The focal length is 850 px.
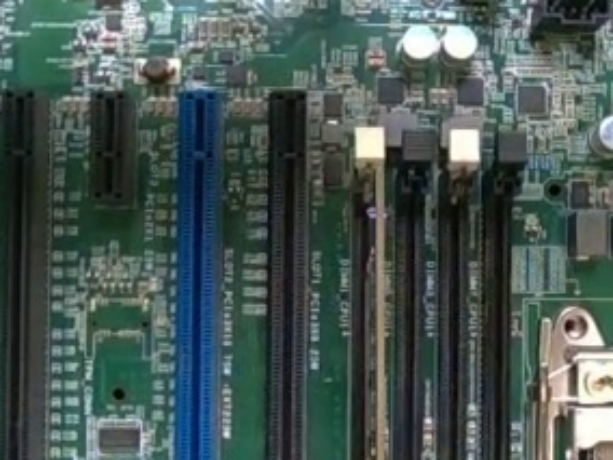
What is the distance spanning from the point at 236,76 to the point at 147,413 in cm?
8.3

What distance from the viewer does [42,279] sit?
0.201 m

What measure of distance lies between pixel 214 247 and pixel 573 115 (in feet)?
0.298

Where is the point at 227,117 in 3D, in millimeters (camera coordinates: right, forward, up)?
(-19, 205, 27)

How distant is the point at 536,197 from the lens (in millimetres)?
202

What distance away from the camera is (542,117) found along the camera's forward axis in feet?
0.669

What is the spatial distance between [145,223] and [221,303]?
26mm

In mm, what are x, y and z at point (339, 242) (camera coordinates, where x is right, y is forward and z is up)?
(8, 202, -3)

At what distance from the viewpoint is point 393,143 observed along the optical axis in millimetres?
202

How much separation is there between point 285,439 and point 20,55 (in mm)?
111

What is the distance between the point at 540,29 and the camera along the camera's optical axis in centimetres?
20.4

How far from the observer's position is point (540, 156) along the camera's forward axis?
0.666 feet

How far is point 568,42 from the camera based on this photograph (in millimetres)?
205

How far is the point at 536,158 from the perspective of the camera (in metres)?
0.203

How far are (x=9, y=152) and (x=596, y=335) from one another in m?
0.145

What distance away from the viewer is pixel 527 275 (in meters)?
0.201

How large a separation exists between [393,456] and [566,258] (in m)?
0.062

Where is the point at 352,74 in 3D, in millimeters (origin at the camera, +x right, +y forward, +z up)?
(11, 205, 37)
